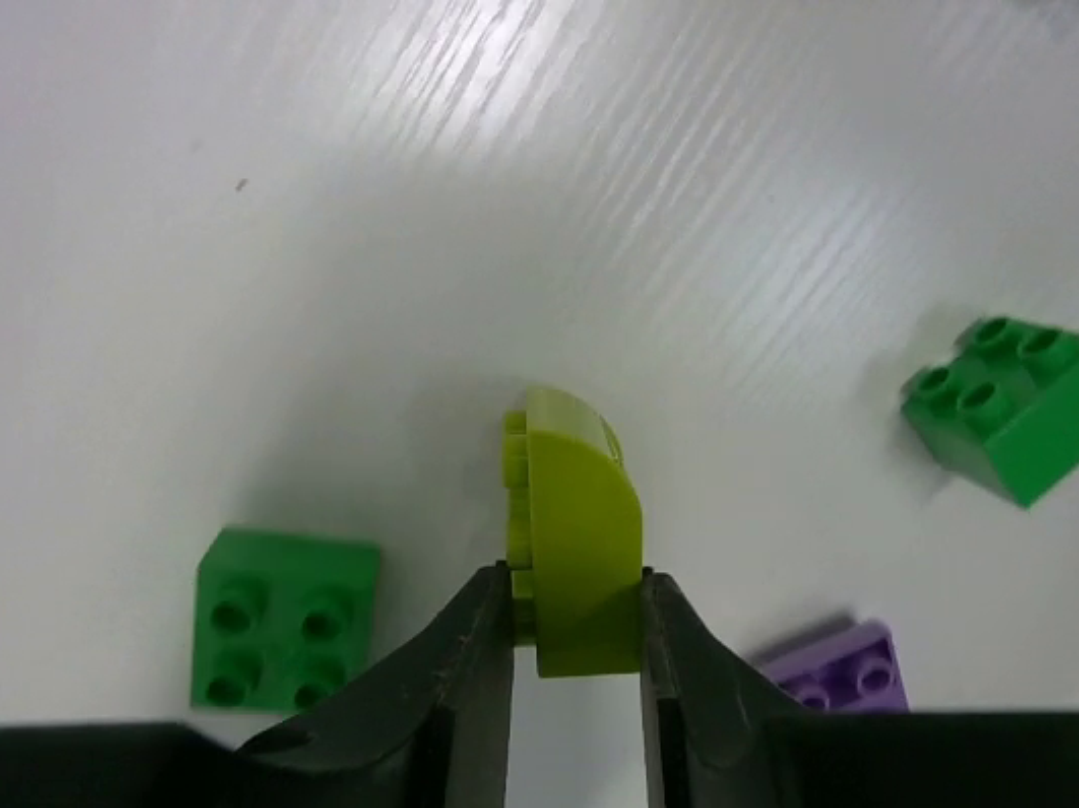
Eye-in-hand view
Is the lime-green lego near (574, 506) less than 1 centimeter wide from edge to edge? Return a boolean. -> false
To place the lime-green lego near (574, 506) at the olive-green lego near (285, 599), which direction across the image would it travel, left or right? -> left
